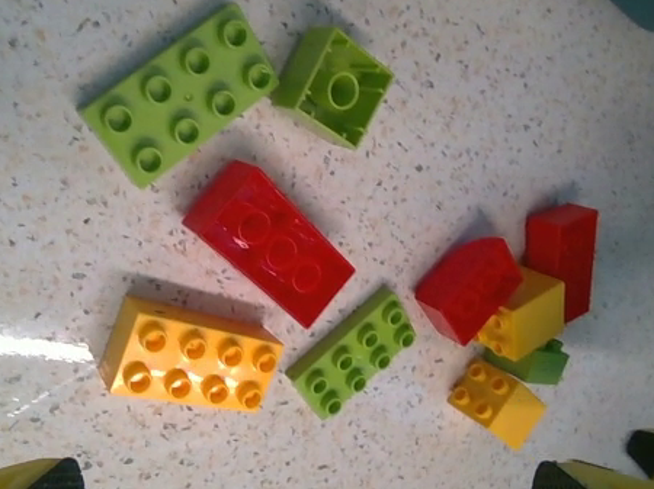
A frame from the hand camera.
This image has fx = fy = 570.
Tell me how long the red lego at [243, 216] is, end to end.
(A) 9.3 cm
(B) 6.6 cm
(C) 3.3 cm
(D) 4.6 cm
(B)
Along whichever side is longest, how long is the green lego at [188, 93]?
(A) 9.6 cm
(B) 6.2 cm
(B)
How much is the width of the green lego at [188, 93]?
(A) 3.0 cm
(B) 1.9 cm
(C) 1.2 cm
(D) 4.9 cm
(A)
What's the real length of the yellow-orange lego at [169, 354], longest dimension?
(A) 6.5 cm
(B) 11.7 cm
(A)
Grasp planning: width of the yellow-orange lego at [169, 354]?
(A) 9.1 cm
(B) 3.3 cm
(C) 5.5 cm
(B)
